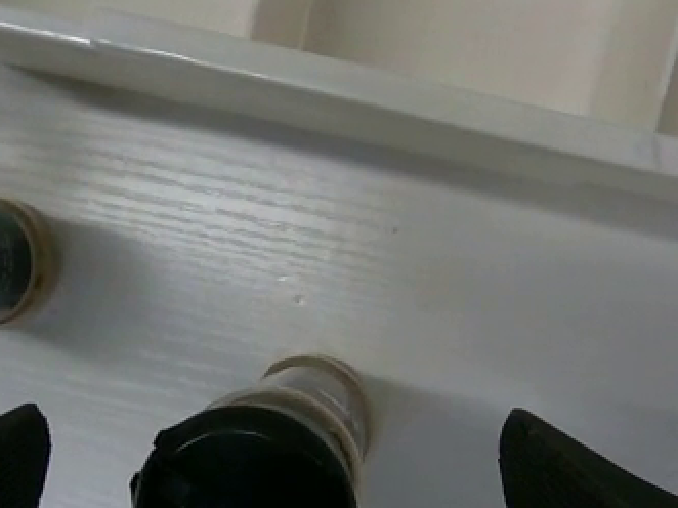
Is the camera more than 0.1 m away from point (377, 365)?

Yes

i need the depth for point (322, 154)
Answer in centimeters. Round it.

24

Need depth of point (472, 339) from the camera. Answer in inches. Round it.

9

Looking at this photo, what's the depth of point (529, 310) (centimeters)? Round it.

24

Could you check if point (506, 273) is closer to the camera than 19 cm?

No

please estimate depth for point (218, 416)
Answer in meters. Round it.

0.14

